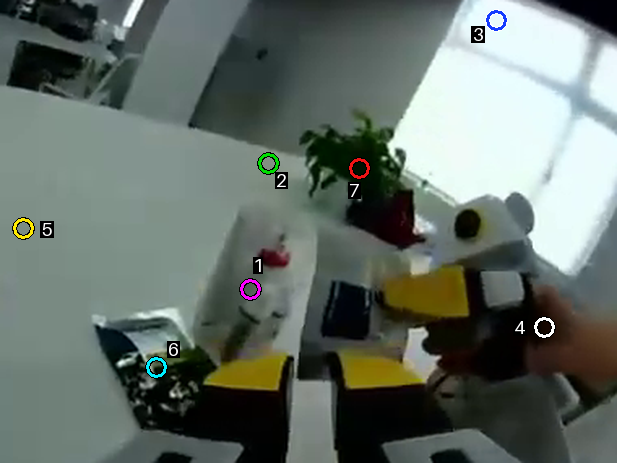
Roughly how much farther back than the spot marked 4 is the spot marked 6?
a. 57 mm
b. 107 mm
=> b
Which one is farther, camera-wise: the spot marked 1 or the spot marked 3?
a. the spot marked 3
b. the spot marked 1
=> a
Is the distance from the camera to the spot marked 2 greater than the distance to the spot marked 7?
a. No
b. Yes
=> b
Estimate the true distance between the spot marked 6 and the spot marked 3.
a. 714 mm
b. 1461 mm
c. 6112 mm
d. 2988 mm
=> d
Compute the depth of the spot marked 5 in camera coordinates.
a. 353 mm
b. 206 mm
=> a
